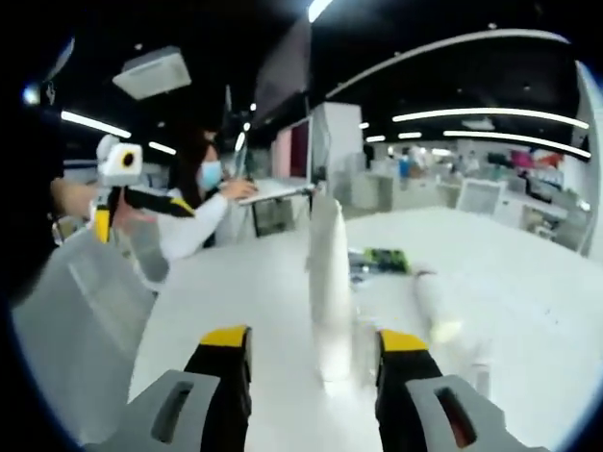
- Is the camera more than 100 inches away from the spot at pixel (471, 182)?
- No
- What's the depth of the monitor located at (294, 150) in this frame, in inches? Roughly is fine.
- 30 inches
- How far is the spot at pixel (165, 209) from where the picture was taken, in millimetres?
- 271 millimetres
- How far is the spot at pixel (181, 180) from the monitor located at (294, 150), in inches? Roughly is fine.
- 18 inches
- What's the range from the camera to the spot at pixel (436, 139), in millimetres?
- 3844 millimetres
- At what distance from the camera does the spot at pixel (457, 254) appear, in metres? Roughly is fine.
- 0.39 metres
